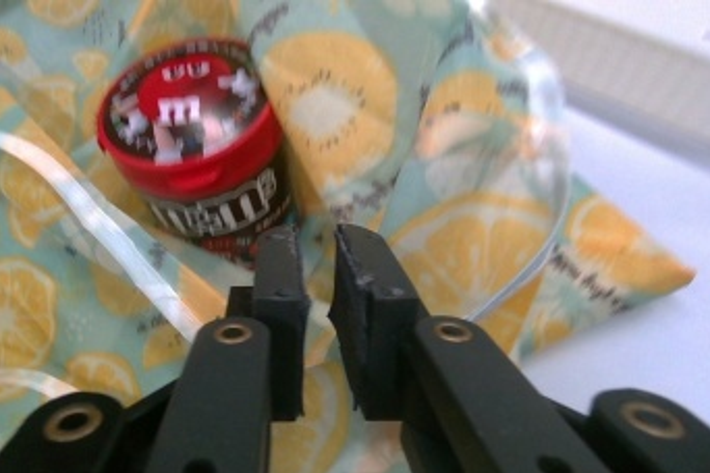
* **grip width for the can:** 5.2 centimetres
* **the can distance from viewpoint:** 14.0 centimetres
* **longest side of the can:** 8.2 centimetres
